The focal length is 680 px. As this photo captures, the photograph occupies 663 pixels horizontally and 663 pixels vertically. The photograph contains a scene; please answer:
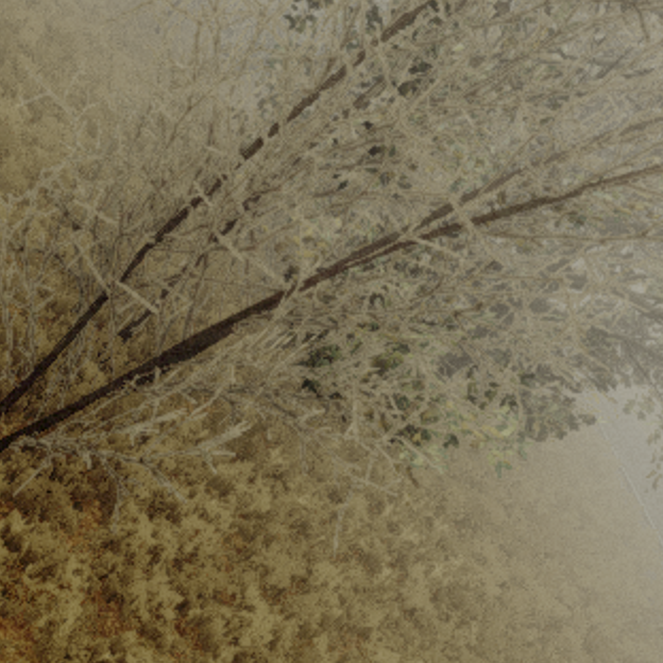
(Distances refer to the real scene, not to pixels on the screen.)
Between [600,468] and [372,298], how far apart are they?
18.3m

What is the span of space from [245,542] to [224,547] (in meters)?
0.49

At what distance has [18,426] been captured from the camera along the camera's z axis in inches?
269

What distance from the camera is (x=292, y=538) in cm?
919

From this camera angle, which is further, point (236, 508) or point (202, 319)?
point (202, 319)

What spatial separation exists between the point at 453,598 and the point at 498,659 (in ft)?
3.36

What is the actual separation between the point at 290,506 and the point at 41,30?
10.8 metres

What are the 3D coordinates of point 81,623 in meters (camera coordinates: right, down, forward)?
(-2.15, 2.49, 5.51)

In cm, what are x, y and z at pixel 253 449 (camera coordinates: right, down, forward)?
(-113, 164, 935)

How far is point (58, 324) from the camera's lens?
829 centimetres

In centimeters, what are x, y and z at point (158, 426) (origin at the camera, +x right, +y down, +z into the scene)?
(-213, 114, 798)

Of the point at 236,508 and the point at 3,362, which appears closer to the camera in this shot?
the point at 3,362

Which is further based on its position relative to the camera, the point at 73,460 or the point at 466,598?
the point at 466,598

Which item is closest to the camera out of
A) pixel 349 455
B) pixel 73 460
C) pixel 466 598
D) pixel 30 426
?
pixel 30 426

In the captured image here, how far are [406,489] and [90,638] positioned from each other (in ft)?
23.5

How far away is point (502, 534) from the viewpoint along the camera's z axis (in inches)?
571

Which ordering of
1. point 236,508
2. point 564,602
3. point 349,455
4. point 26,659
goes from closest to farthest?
point 26,659, point 236,508, point 349,455, point 564,602

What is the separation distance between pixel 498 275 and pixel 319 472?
223 inches

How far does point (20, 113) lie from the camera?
11023 millimetres

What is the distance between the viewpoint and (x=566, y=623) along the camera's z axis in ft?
46.0

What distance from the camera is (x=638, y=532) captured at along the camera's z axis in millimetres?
22007

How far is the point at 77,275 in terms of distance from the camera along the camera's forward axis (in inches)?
265

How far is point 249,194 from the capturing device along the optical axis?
15.8ft
